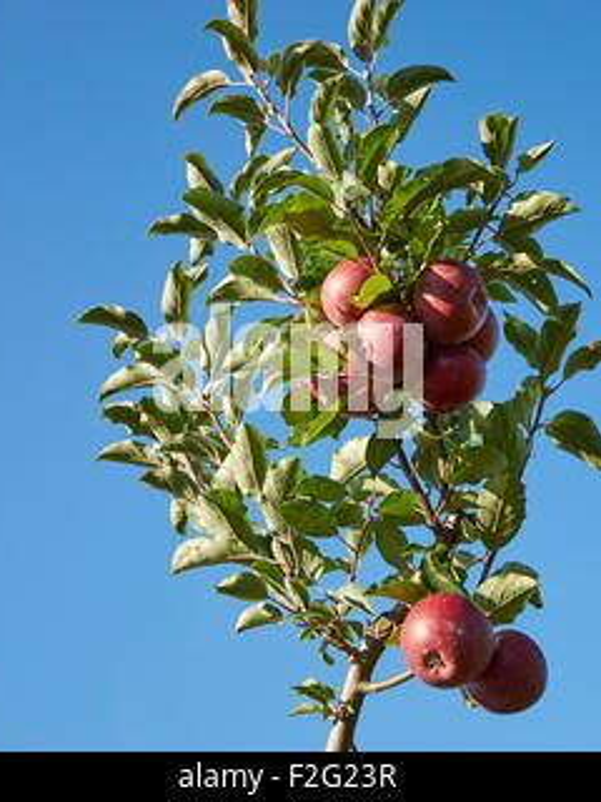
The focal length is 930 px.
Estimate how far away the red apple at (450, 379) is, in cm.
219.9
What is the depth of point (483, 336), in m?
2.346
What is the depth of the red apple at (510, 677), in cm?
216.8
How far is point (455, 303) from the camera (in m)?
2.168
